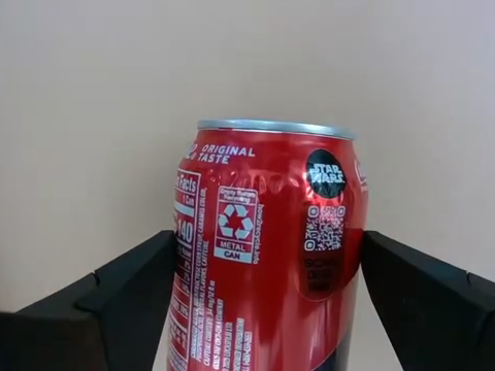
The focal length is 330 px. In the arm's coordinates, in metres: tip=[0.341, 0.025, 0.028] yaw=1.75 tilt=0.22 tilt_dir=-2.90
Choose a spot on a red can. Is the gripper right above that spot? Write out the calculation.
Red can: pixel (272, 190)
Spot straight below the gripper: (269, 246)
Offset right in the picture ≈ -0.001 m
Offset up in the picture ≈ 0.023 m
Picture right, in the arm's axes = (cos(yaw), sin(yaw)) = (cos(1.75), sin(1.75)) = (-0.178, 0.984)
Picture up, in the arm's axes = (-sin(yaw), cos(yaw)) = (-0.984, -0.178)
Move = offset right × picture right + offset up × picture up = -0.001 × (-0.178, 0.984) + 0.023 × (-0.984, -0.178) = (-0.022, -0.005) m
Target = tip + move = (0.341, 0.025) + (-0.022, -0.005) = (0.319, 0.020) m
Distance to move = √((-0.022)² + (-0.005)²) = 0.023 m
Lined up (within 0.02 m)? 0.023 ≥ 0.02, so no
